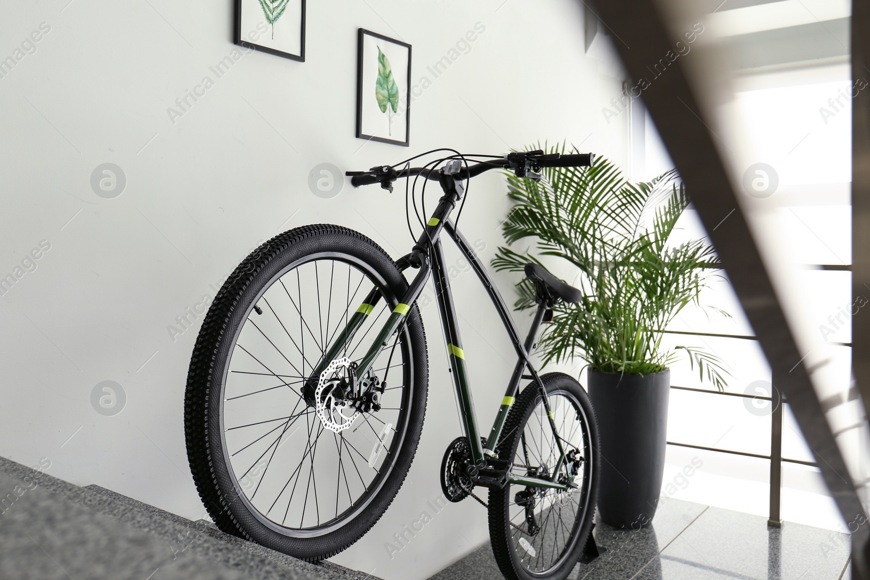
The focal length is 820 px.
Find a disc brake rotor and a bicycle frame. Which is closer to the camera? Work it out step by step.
Disc brake rotor: pixel (335, 397), depth ≈ 163.3 cm
Bicycle frame: pixel (452, 337), depth ≈ 202.1 cm
Depths: 163.3 < 202.1
Closer: disc brake rotor
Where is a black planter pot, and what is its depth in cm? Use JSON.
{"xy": [631, 444], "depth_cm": 299.3}
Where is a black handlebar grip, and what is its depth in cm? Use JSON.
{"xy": [570, 161], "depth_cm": 182.1}
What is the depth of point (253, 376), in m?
2.122
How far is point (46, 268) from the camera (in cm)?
174.2
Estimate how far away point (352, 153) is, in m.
2.353
